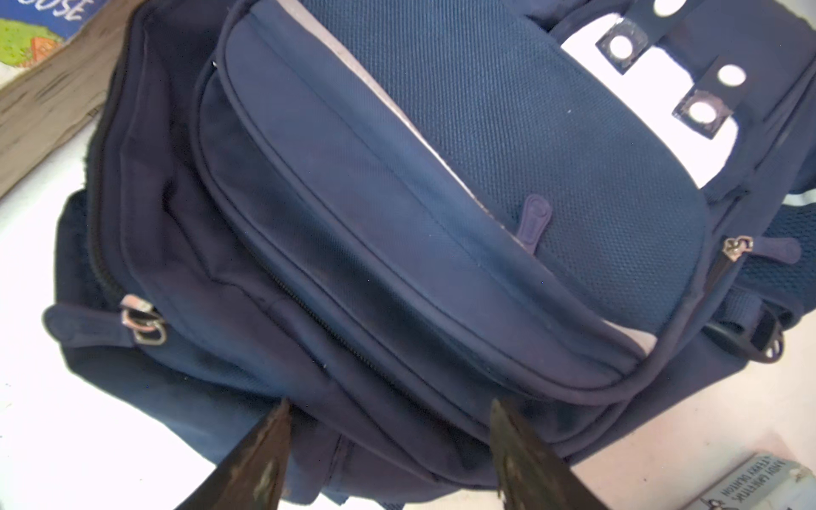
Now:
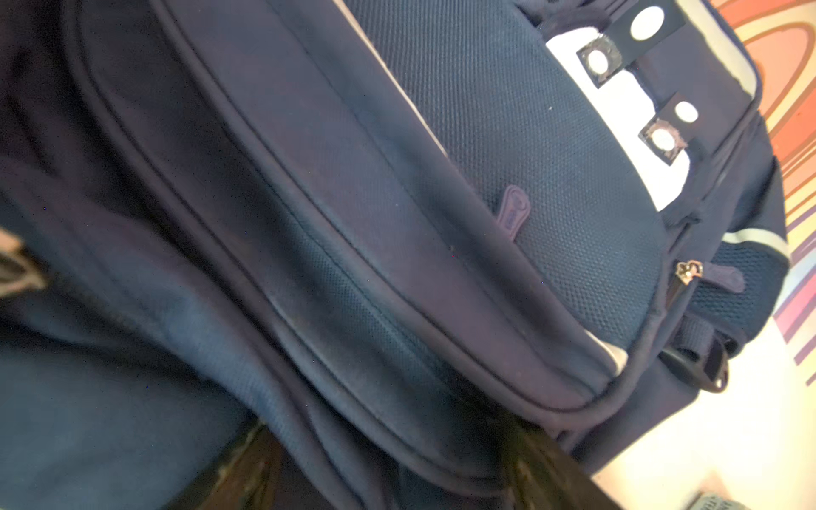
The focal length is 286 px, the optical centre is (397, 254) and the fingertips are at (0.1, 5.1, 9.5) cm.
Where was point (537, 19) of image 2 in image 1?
[551, 23]
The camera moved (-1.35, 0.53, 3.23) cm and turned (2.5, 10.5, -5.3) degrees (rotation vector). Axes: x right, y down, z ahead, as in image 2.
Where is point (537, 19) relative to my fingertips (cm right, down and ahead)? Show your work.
Match in image 1: (551, 23)
Lens distortion: small
Without the rotation = (551, 23) rotated by (-2.5, -10.5, 5.3) degrees = (503, 71)
Shift in y = 71 − 19 = 52 px
Pixels from centre = 71 − 254 = -183 px
Depth = (focal length × move down − pixels from centre × move ahead) ÷ shift = (286 × 0.53 − (-183) × 3.23) ÷ 52 = (151.58 − (-591.09)) ÷ 52 = 742.67 ÷ 52 = 14.3 cm
Right of the camera ≈ 7.0 cm
Down from the camera ≈ -11.0 cm
From the fingertips = (right, down, depth) − fingertips = (7.0, -11.0, 14.3) − (0.1, 5.1, 9.5) = (6.9, -16.1, 4.8) cm
Between the fingers? no
